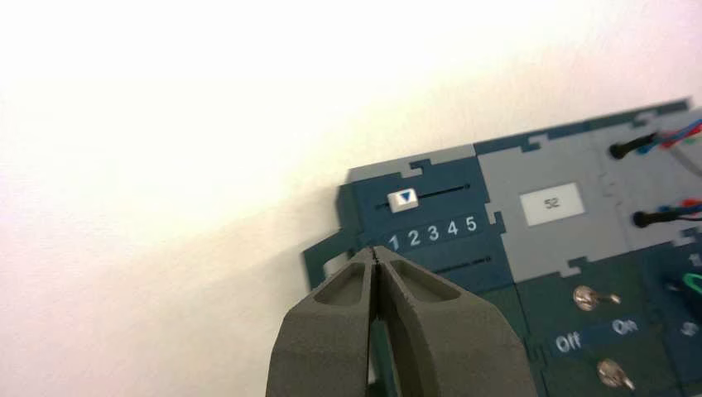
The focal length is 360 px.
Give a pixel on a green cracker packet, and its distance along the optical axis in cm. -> Not visible.
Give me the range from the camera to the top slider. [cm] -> 25.4 centimetres.
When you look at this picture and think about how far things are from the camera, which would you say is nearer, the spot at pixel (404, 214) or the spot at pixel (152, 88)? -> The spot at pixel (404, 214).
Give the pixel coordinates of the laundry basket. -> Not in this picture.
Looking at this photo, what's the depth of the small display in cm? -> 27.1 centimetres.
